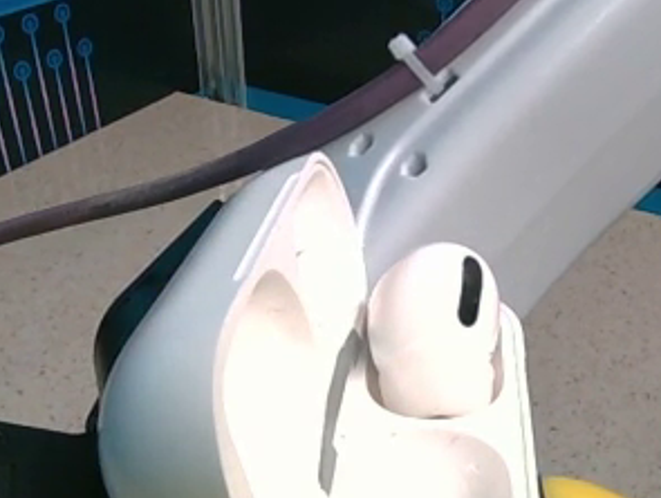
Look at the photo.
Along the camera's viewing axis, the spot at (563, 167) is 7.2 in out.
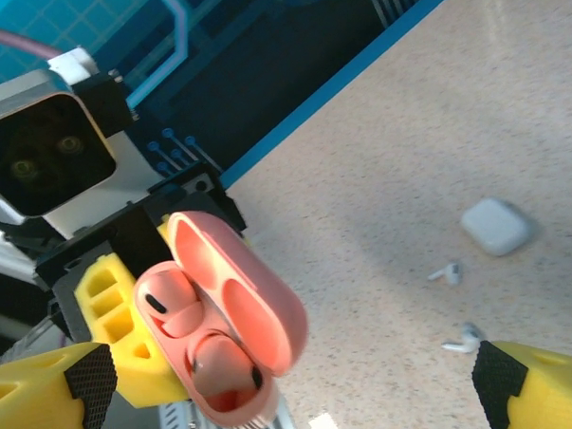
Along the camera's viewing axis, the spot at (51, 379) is 2.8 in out.
